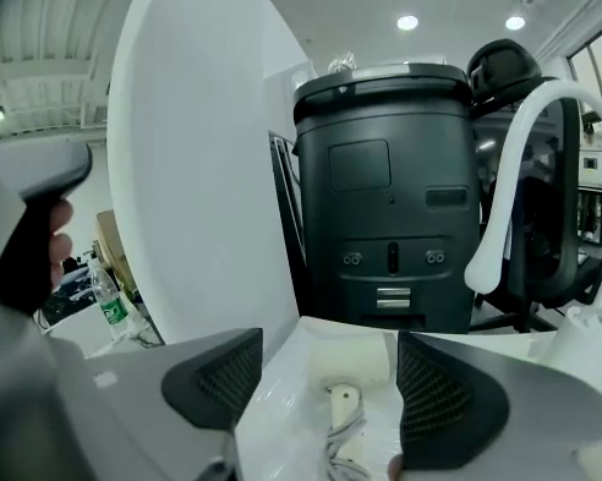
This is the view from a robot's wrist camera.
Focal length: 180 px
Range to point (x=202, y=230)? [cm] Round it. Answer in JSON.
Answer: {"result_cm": 24}
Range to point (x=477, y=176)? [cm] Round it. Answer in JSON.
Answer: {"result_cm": 35}
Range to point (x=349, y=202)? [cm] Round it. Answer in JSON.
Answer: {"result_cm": 47}
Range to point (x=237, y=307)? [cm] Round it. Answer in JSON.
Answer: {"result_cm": 28}
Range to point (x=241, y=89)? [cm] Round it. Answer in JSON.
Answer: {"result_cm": 27}
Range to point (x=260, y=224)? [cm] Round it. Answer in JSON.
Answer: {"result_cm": 33}
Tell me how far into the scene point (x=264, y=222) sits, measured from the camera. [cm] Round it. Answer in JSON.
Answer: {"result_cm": 34}
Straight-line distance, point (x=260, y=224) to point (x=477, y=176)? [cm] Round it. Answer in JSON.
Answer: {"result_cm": 56}
